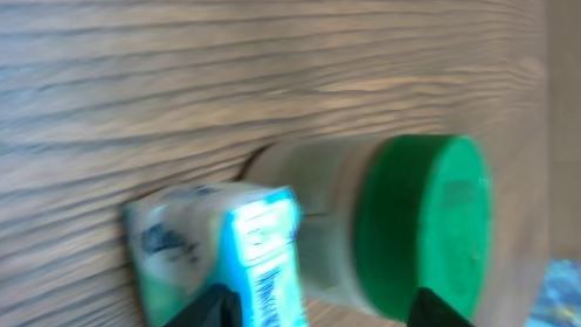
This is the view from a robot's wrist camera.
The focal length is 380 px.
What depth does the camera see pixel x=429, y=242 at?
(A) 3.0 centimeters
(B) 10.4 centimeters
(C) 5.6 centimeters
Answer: B
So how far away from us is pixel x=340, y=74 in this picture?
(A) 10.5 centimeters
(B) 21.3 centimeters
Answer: B
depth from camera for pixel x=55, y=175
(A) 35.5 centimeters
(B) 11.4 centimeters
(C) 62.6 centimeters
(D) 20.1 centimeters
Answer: B
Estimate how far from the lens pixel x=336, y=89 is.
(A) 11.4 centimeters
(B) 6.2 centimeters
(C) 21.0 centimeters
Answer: C
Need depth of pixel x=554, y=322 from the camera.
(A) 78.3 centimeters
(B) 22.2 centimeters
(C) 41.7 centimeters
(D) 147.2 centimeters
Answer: A
